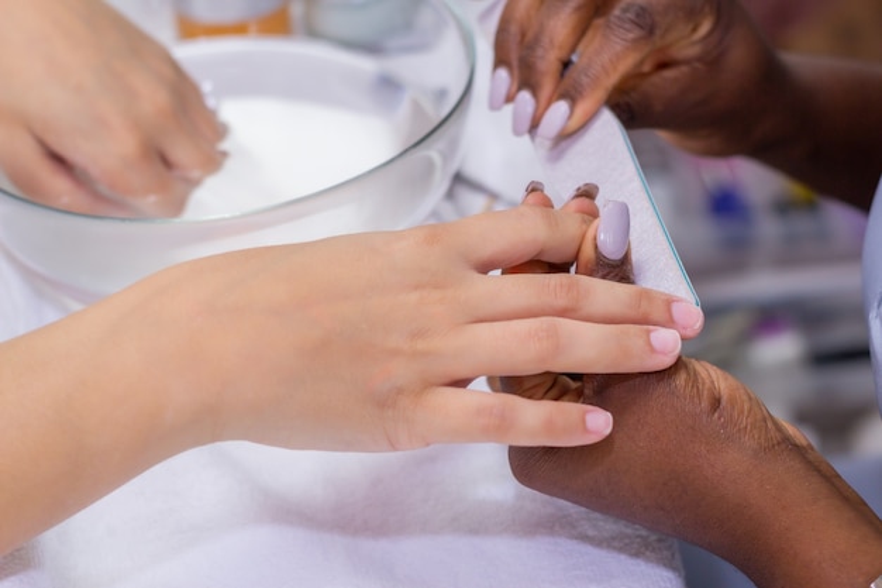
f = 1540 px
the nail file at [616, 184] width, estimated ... 2.8 centimeters
